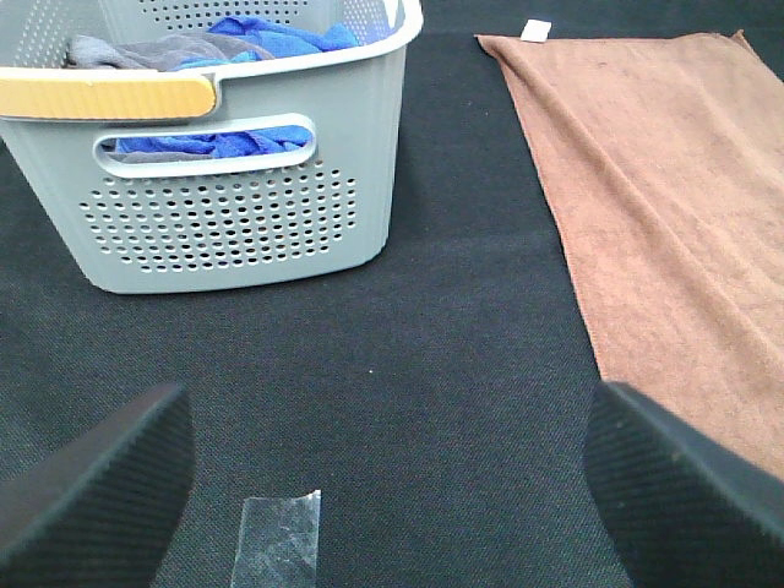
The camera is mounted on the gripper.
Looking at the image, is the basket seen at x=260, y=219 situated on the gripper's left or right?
The basket? left.
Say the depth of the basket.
Approximately 16.0 inches.
